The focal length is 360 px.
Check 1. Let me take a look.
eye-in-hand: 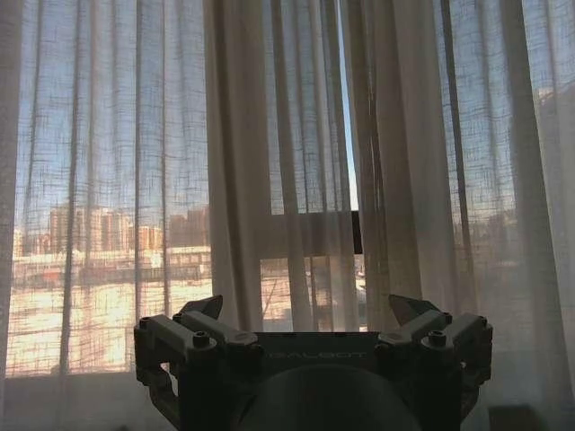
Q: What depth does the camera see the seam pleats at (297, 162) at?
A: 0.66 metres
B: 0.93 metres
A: B
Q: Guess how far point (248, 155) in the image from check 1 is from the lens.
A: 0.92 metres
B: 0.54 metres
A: A
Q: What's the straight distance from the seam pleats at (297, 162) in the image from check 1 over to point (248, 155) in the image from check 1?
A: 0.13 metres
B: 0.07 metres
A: A
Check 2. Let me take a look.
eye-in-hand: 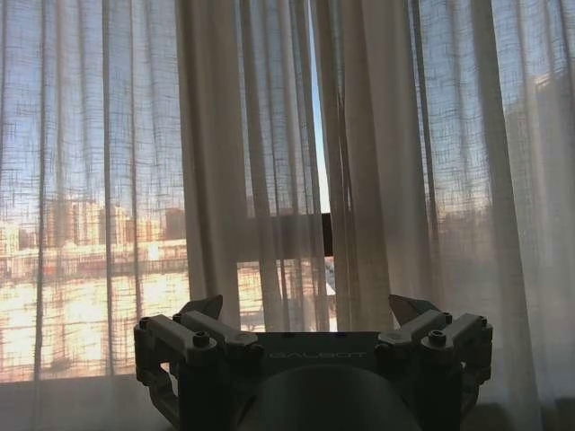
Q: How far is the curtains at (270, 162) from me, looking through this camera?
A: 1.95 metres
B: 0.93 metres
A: B
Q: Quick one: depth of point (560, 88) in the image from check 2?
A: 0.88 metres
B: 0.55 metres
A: A
